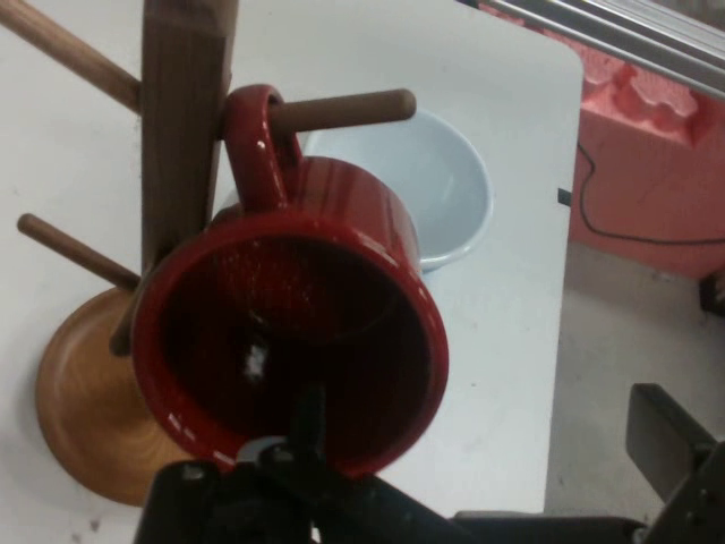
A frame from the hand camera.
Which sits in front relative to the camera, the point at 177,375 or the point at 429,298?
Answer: The point at 429,298 is nearer.
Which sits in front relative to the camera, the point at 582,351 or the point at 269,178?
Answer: The point at 269,178 is nearer.
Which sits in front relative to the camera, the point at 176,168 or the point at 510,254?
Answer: The point at 176,168 is nearer.
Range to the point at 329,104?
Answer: About 7.9 inches.
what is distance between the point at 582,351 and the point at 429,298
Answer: It's about 42.7 inches.
